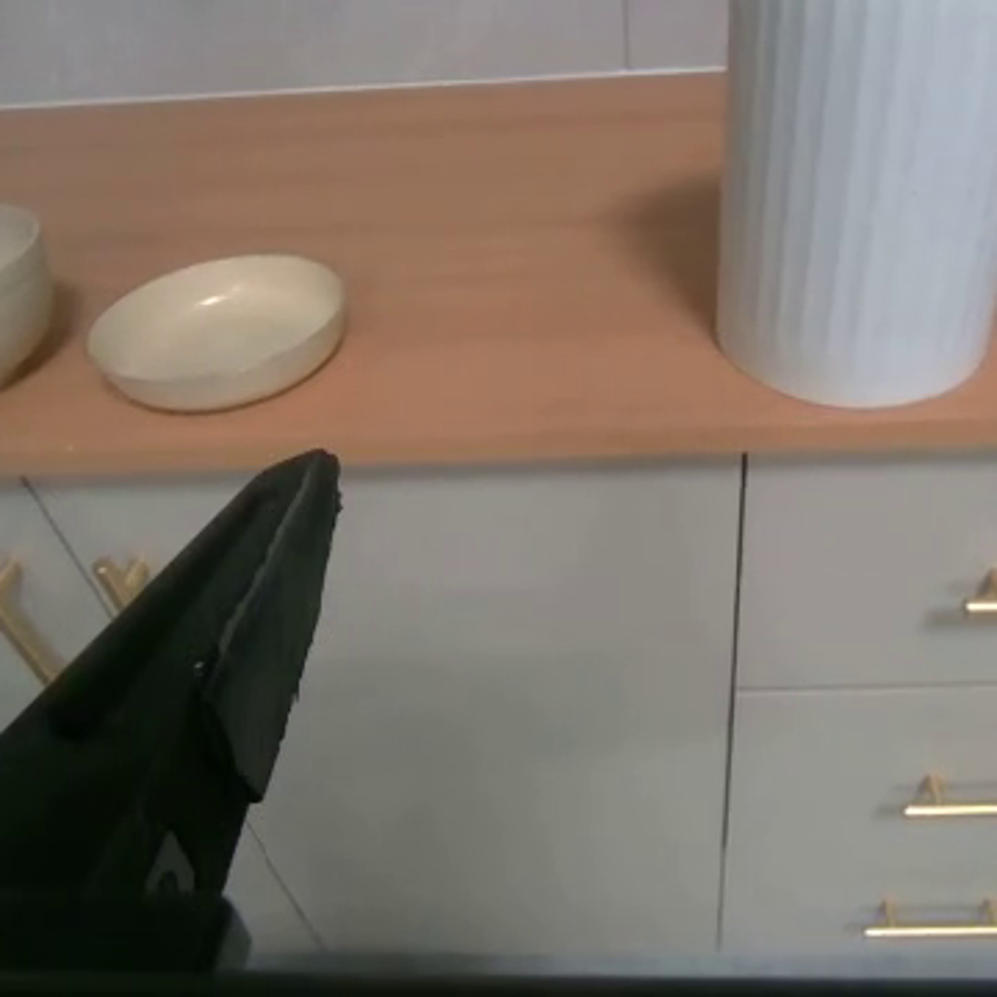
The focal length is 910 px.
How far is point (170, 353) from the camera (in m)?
0.50
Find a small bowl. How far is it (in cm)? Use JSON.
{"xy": [217, 333], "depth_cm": 51.4}
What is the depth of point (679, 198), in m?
0.61
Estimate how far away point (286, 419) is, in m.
0.45
